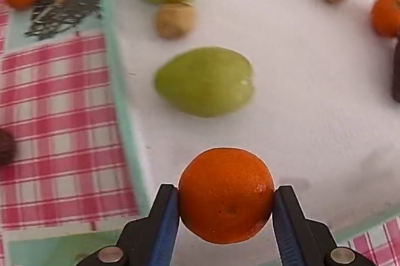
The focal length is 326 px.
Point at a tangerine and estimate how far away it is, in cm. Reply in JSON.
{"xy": [226, 194], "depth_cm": 11.3}
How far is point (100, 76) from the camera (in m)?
0.20
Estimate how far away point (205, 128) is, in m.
0.19
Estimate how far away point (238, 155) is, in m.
0.12
